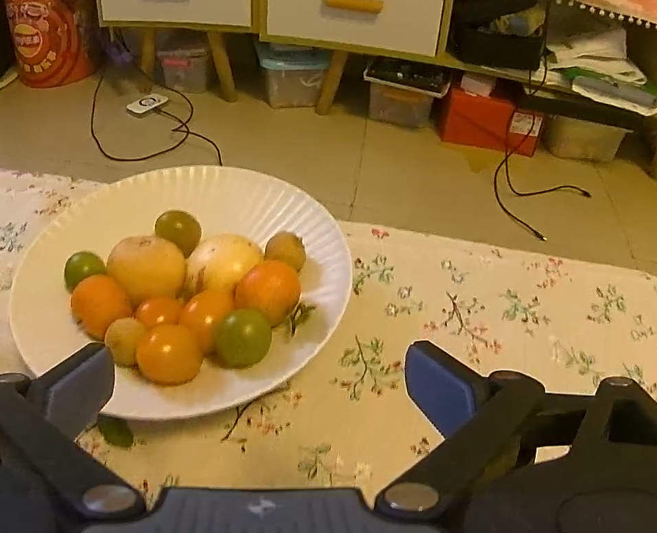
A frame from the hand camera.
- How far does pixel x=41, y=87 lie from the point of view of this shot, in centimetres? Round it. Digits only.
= 116
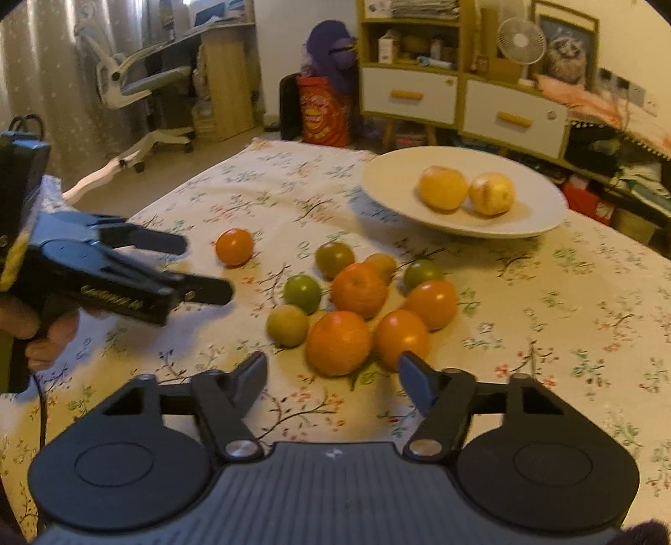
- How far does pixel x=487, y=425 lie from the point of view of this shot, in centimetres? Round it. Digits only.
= 13
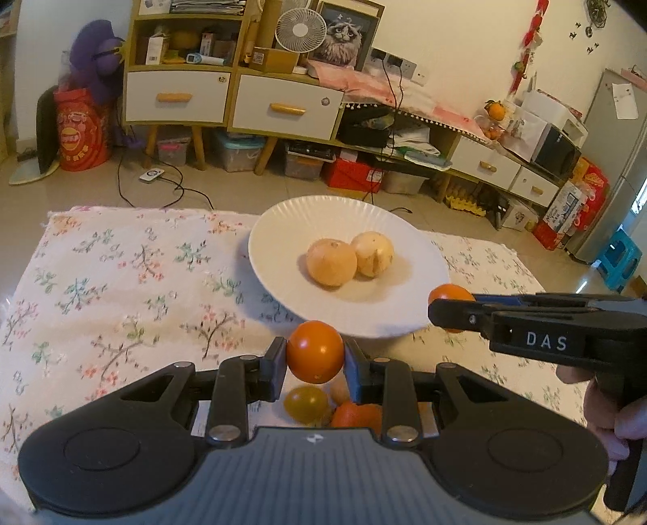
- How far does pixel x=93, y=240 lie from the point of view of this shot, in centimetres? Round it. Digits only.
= 27
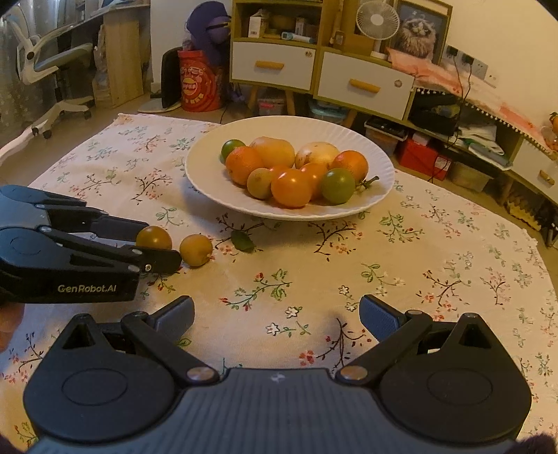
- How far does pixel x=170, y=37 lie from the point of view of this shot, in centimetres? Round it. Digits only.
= 114
